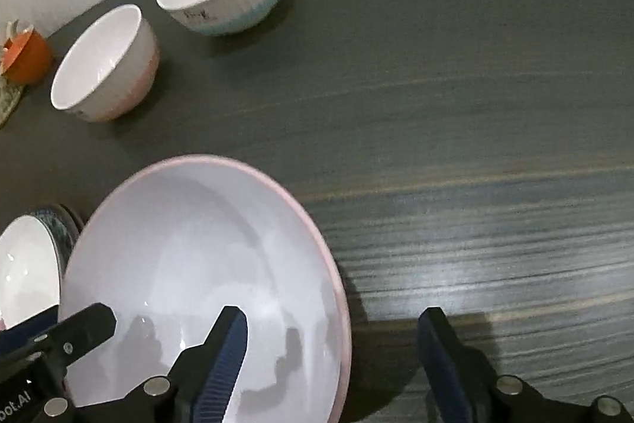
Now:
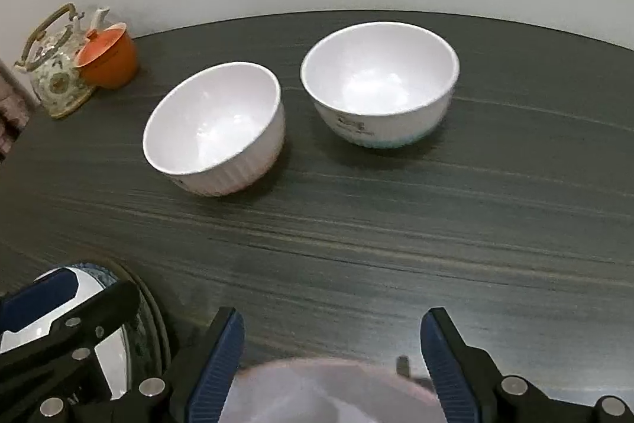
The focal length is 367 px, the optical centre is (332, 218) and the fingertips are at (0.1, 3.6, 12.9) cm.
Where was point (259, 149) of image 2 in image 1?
[131, 64]
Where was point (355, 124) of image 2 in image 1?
[199, 15]
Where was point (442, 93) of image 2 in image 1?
out of view
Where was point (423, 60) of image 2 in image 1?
out of view
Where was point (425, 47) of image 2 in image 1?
out of view
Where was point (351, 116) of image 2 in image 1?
[192, 9]
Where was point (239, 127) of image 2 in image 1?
[116, 54]
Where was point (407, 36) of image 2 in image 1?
out of view
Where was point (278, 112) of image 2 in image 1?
[142, 32]
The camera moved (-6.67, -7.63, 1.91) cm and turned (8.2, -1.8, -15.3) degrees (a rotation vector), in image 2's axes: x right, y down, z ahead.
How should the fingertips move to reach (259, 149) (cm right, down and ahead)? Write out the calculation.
Match in image 1: (131, 64)
Lens distortion: too large to triangulate
Depth by eye ≈ 23.1 cm
Right of the camera ≈ -4.7 cm
Down from the camera ≈ -4.5 cm
Offset = (right, down, depth) − fingertips = (-4.7, -4.5, 23.1) − (0.1, 3.6, 12.9) = (-4.8, -8.1, 10.2) cm
Between the fingers? no
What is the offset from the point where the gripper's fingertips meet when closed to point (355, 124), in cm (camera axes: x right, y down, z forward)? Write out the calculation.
Match in image 1: (199, 15)
Lens distortion: too large to triangulate
Depth by eye ≈ 23.7 cm
Right of the camera = (x − centre x) × depth ÷ focal length = (355 − 332) × 23.7 ÷ 367 = 1.5 cm
Down from the camera = (y − centre y) × depth ÷ focal length = (124 − 218) × 23.7 ÷ 367 = -6.1 cm
Offset = (right, down, depth) − fingertips = (1.5, -6.1, 23.7) − (0.1, 3.6, 12.9) = (1.4, -9.7, 10.8) cm
Between the fingers? no
